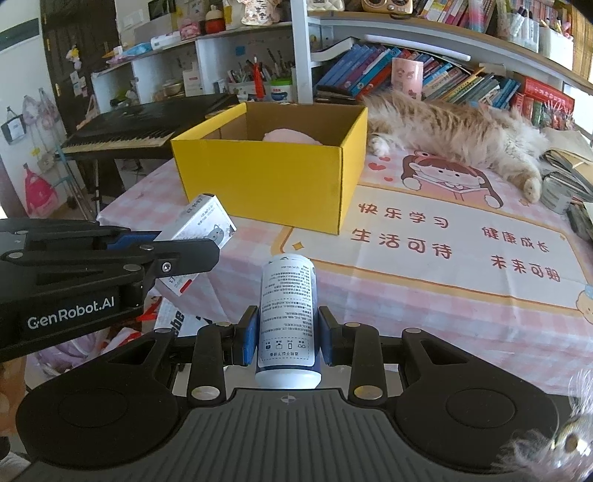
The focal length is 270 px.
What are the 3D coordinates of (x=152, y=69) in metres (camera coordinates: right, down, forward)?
(-0.624, -0.824, 0.986)

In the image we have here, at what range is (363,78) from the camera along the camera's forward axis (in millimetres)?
687

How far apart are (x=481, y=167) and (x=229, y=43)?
102.1 centimetres

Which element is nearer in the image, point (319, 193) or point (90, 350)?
point (319, 193)

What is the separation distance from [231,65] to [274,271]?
3.689 feet

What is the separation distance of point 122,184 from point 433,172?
175.1 centimetres

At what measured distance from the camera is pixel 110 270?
8.2cm

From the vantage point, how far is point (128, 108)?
39.57 inches

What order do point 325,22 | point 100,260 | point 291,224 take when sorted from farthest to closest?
point 325,22 → point 291,224 → point 100,260

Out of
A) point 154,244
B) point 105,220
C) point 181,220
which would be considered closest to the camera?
point 154,244

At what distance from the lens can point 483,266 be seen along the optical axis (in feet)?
0.932

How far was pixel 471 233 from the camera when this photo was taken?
0.330 metres

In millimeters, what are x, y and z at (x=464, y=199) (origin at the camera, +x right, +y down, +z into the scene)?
(302, -80, 396)

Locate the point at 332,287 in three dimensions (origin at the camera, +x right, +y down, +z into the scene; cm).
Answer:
(4.9, 4.4, 29.0)

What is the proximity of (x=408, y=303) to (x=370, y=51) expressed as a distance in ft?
2.393

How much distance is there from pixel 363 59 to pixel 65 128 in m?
2.516

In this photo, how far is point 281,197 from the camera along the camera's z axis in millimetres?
336

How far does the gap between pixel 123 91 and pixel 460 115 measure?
5.144 feet

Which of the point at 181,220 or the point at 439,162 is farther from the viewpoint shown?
the point at 439,162

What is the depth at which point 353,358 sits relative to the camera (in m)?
0.073

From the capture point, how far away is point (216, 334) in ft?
0.284

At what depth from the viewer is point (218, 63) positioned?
0.889 m
